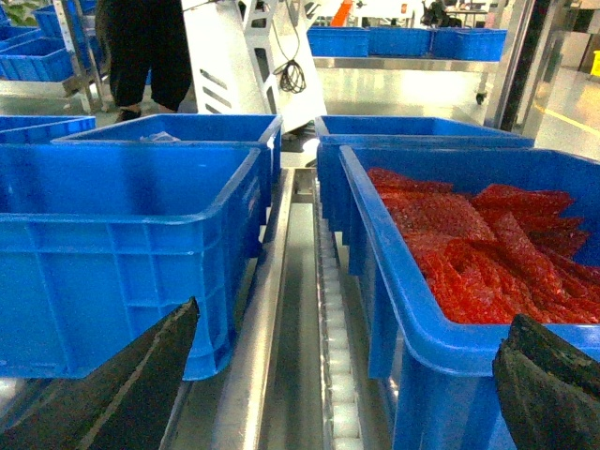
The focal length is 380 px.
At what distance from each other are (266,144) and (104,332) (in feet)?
1.261

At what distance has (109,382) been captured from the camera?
7.1cm

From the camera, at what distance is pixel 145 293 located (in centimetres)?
30.5

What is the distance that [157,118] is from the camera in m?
0.938

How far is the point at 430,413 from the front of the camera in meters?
0.194

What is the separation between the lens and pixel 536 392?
0.082 m

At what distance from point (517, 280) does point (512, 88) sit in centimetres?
61.8

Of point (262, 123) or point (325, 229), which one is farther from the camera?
point (262, 123)

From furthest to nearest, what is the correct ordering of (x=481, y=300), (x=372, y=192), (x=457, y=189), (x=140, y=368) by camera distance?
(x=457, y=189)
(x=372, y=192)
(x=481, y=300)
(x=140, y=368)

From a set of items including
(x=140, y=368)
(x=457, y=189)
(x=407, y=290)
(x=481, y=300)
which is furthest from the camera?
(x=457, y=189)

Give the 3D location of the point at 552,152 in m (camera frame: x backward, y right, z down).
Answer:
(-0.594, 0.390, -0.129)

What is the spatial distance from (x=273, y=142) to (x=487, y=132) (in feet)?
1.407

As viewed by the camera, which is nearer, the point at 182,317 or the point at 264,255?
the point at 182,317

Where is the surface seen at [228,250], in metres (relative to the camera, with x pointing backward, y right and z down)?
(-0.350, -0.073, 0.017)

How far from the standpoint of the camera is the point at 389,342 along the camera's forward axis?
29.8 centimetres

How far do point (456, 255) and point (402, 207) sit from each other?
0.127 m

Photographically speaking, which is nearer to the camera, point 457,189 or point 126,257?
point 126,257

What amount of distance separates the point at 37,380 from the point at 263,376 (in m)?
0.224

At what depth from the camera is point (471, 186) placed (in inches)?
24.22

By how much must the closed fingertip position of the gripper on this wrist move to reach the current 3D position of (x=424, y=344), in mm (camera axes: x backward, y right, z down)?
(-59, 41, 25)

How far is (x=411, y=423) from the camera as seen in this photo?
220 millimetres

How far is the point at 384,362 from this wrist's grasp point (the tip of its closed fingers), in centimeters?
23.8

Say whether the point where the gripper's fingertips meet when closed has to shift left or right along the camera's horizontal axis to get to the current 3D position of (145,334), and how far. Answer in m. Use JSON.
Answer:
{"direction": "left", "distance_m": 0.046}

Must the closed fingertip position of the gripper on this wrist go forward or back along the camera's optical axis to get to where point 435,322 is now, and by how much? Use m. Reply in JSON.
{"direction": "forward", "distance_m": 0.066}

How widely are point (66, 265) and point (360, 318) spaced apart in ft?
1.044

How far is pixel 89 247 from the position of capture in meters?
0.286

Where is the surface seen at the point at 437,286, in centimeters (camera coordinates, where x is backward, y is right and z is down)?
(-31.0, 10.8, 4.4)
